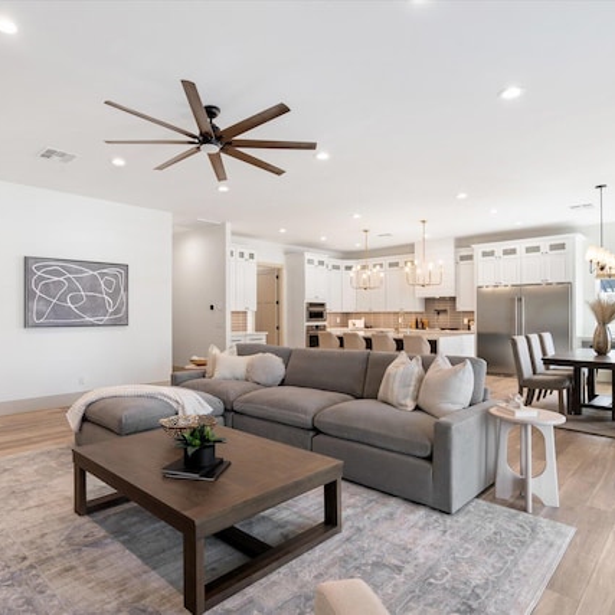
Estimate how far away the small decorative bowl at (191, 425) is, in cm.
258.0
